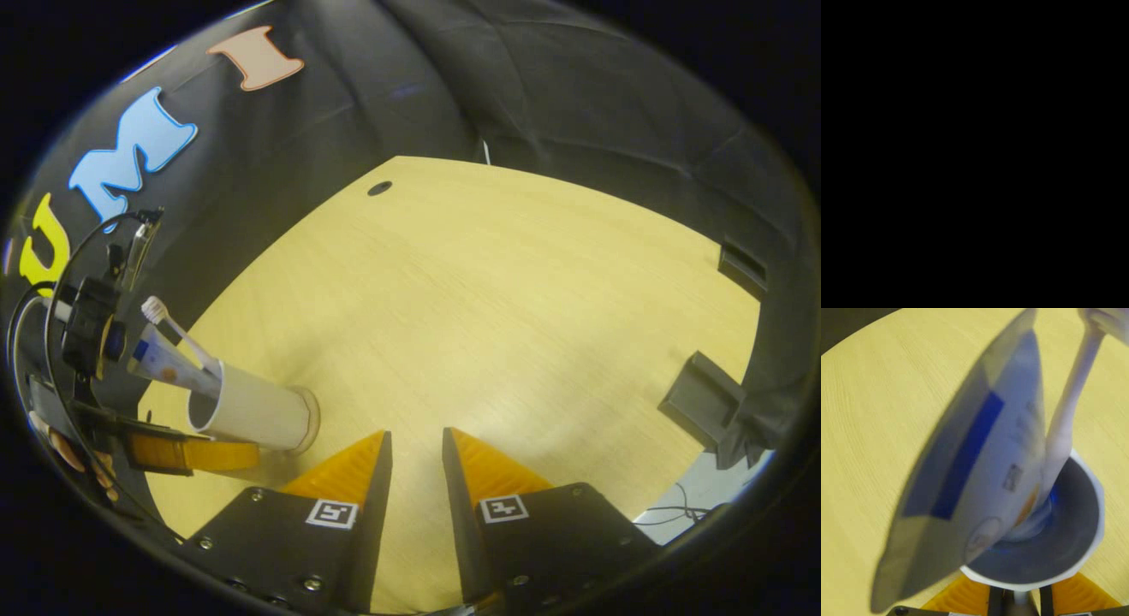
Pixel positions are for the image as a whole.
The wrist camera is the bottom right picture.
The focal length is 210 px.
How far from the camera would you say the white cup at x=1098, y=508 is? ~88mm.
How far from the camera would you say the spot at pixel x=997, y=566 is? ~106mm.
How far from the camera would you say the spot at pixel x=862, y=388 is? ~287mm.
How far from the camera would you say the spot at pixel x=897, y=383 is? ~278mm.
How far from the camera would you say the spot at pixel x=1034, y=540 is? ~133mm.
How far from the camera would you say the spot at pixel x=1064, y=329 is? ~274mm.
